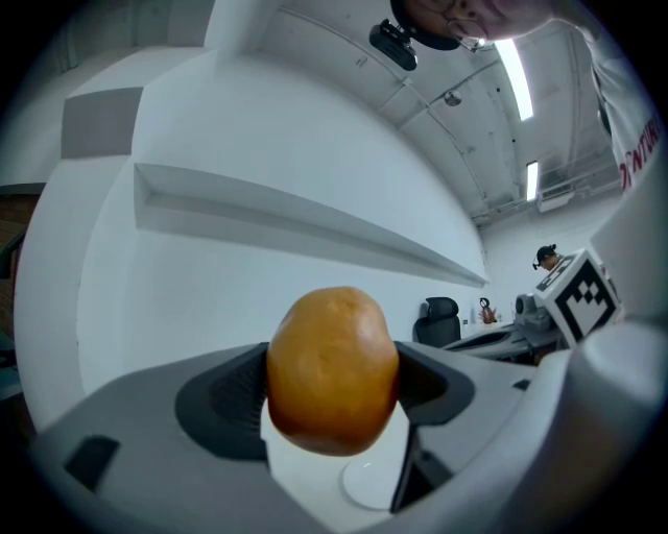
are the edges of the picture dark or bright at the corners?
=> dark at the corners
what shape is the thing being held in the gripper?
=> it's a rounded, slightly lumpy oval.
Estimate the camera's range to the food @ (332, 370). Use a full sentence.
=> The camera sees the food @ (332, 370) at a depth of 2.8in.
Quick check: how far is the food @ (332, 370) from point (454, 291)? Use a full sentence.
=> Between the food @ (332, 370) and point (454, 291), the distance is 79.5in.
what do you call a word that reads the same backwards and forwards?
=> it's called a palindrome.
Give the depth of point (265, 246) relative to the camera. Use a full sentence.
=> The photo places point (265, 246) at a depth of 21.5in.
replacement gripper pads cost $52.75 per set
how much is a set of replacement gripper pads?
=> $52.75 per set
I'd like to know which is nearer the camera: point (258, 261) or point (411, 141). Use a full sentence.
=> Checking point (258, 261) against point (411, 141), the one with less depth is point (258, 261).
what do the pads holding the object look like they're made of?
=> they look like black rubber or plastic.
